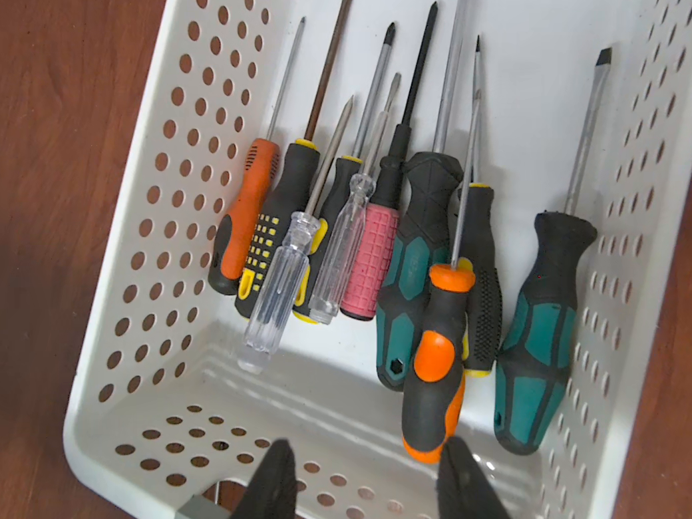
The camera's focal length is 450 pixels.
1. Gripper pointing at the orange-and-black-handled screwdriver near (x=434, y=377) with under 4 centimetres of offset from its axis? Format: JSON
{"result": false}
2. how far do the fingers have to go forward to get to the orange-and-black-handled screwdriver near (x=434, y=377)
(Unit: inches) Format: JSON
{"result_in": 3.0}
